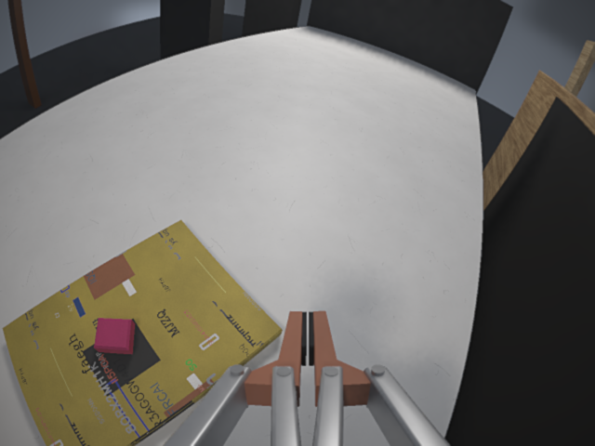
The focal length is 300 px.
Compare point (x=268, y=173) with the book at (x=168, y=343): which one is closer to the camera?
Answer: book at (x=168, y=343)
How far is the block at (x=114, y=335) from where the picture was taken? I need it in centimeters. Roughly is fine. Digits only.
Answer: 16
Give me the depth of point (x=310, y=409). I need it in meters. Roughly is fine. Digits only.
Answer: 0.17
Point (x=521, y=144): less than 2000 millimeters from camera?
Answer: yes
